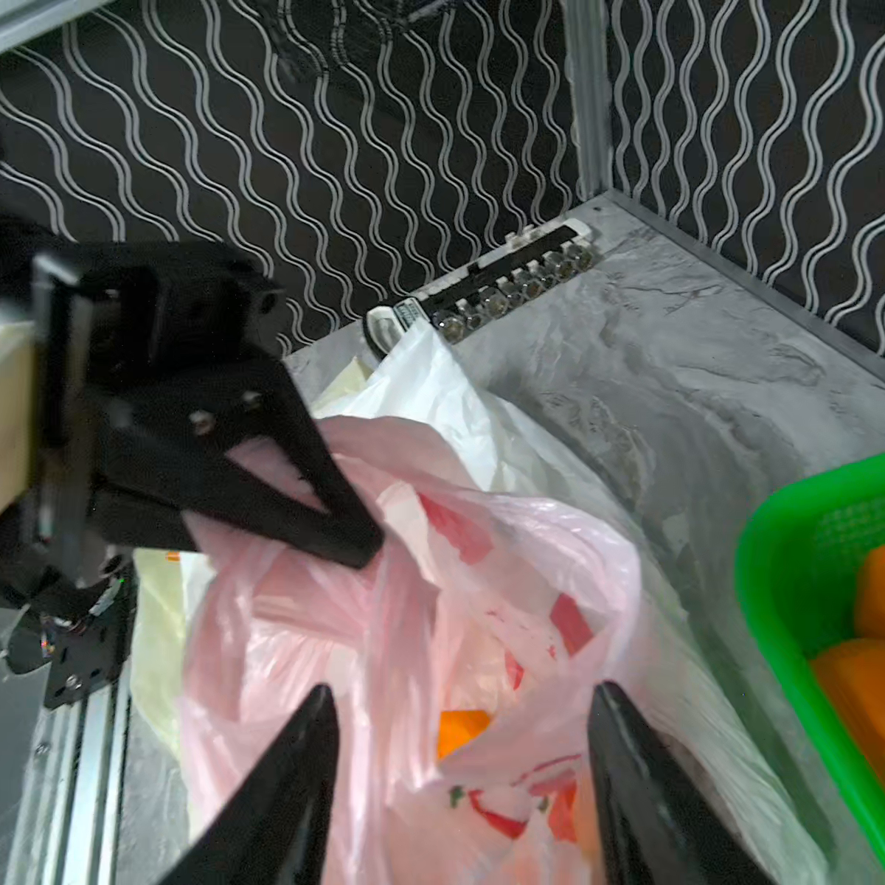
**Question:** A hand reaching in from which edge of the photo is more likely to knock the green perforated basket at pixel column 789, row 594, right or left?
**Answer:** right

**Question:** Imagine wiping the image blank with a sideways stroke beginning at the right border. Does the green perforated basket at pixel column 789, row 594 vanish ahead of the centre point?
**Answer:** yes

